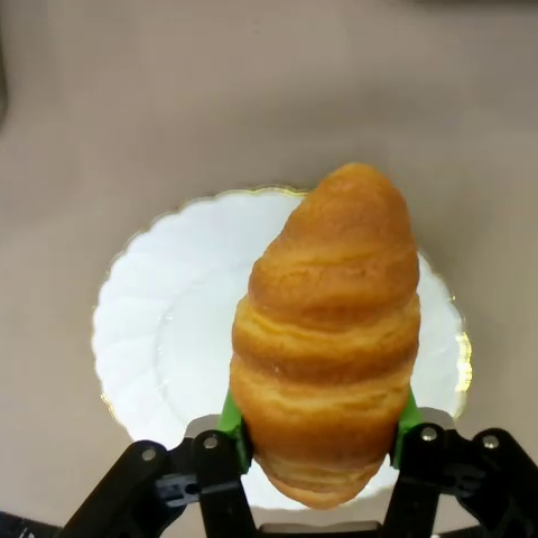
The bread measures 5.2 centimeters across.
